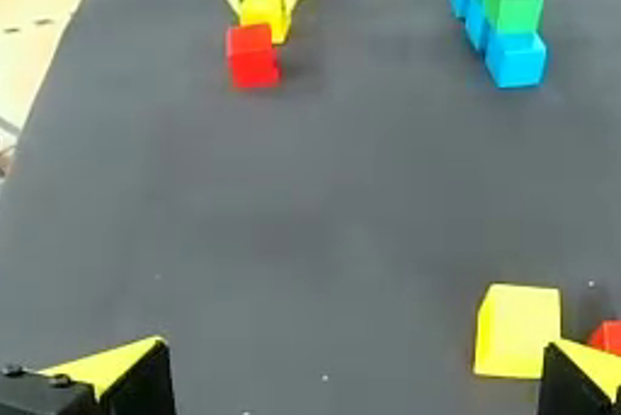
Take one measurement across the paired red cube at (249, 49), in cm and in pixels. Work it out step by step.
Real size ≈ 4.2 cm
Endpoints: (245, 27), (258, 89)
Size in pixels = √((258 − 245)² + (89 − 27)²) = 63 px
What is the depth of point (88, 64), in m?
0.356
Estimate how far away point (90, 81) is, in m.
0.342
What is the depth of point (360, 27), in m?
0.375
